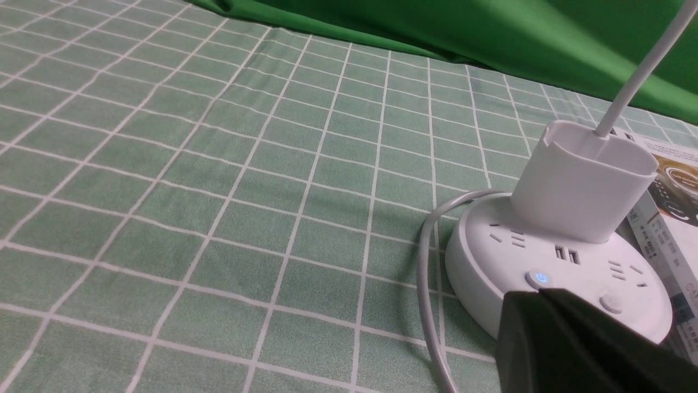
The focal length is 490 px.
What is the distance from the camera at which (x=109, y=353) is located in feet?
0.764

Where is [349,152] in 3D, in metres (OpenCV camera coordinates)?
(-0.001, -0.042, 0.413)

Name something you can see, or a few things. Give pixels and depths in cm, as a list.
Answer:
- lit blue button (539, 278): 28.3 cm

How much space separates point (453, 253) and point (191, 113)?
0.798ft

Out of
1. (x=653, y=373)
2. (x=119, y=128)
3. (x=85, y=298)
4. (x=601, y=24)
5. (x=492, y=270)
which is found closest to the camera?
(x=653, y=373)

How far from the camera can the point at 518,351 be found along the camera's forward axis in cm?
9.8

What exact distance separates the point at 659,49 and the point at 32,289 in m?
0.367

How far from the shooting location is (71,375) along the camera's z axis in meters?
0.221

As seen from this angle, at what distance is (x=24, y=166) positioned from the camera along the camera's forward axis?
32.0 centimetres

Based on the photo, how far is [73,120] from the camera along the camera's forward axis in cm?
37.0

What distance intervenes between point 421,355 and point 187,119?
0.870 ft

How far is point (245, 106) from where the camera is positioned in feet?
1.432

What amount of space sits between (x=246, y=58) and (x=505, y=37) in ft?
0.998

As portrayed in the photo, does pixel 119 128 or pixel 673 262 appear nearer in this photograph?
pixel 673 262

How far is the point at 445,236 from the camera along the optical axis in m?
0.352

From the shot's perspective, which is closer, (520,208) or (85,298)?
(85,298)

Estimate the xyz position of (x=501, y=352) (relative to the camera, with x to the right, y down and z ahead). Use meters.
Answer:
(0.035, 0.034, 0.113)

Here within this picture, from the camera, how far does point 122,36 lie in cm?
49.5
